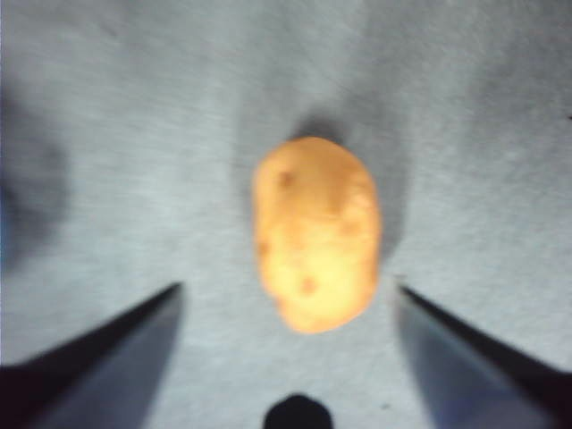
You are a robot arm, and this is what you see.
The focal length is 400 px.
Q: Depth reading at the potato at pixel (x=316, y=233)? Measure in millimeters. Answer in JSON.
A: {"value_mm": 169}
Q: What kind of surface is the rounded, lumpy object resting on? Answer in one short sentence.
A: It is resting on a grey, mottled surface.
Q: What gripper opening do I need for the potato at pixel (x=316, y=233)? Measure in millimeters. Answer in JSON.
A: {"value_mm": 60}
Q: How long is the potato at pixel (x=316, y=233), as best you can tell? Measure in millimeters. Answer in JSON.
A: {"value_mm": 93}
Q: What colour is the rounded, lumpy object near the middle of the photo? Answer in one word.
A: Orange
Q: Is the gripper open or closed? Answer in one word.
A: Open
